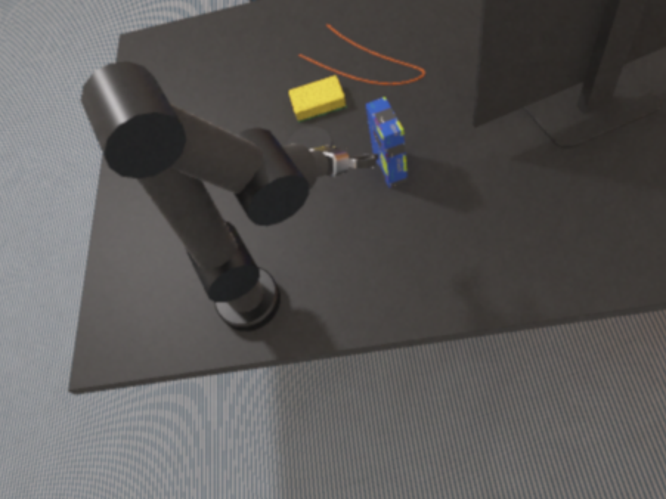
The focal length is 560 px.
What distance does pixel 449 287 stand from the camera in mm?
1022

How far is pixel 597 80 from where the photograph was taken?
3.492ft

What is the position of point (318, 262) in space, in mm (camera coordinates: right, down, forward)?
(-31, 24, 1085)

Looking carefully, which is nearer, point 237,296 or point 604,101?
point 237,296

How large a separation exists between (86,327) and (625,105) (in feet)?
3.780

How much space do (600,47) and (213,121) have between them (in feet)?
2.673

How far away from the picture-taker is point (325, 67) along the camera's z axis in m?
1.332

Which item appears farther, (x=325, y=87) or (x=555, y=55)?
(x=325, y=87)

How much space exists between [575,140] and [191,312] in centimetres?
81.3

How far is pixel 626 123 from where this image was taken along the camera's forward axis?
3.679 ft

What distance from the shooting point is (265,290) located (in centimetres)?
103.4

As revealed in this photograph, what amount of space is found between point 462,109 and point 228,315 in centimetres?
65.6

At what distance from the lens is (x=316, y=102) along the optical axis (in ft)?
4.060

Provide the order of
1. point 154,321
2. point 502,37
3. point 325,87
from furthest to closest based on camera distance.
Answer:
point 325,87 → point 154,321 → point 502,37

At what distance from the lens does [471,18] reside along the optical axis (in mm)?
1337

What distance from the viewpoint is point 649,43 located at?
1.078 metres

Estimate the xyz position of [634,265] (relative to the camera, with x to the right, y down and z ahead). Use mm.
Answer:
(501, 24, 994)
